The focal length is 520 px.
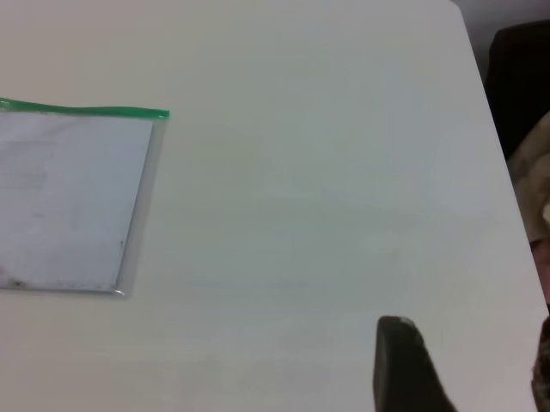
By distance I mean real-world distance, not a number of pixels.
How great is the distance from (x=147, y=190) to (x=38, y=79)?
0.222 meters

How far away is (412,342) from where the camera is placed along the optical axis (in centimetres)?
11.0

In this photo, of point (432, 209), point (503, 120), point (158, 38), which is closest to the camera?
point (432, 209)

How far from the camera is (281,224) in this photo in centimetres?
54.6

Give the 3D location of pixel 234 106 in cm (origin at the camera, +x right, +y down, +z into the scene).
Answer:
(-4.4, -12.7, 63.4)

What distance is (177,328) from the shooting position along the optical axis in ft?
1.587

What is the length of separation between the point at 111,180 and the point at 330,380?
0.309 m

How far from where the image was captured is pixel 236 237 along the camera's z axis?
21.11 inches

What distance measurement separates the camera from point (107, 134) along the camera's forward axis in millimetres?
603

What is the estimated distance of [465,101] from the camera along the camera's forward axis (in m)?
0.648

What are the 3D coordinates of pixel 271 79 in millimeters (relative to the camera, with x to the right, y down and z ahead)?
(2, -165, 659)

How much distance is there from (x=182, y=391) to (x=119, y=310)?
3.87 inches

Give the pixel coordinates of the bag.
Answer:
(68,197)

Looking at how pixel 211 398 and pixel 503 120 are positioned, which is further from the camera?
pixel 503 120

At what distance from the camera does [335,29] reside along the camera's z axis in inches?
28.06

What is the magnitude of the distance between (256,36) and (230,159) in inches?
8.21

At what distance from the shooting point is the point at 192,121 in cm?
61.8

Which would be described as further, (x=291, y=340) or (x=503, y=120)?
(x=503, y=120)
